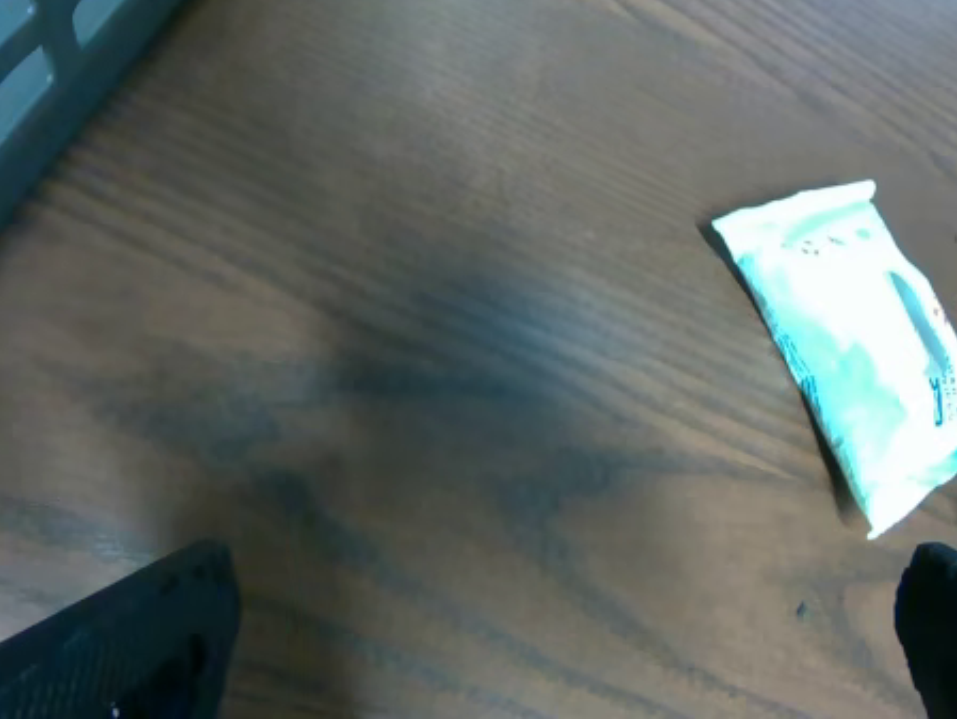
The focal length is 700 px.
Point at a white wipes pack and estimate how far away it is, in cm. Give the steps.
Location: (864, 336)
Edge pixels: (793, 198), (938, 485)
Apparent size = √((938 - 793)² + (485 - 198)²) = 322 px
Physical size ≈ 11.9 cm
Distance = focal length · physical size / apparent size = 700 · 11.9 / 322 = 25.9 cm
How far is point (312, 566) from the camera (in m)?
0.176
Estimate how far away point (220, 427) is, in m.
0.177
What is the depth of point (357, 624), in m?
0.176
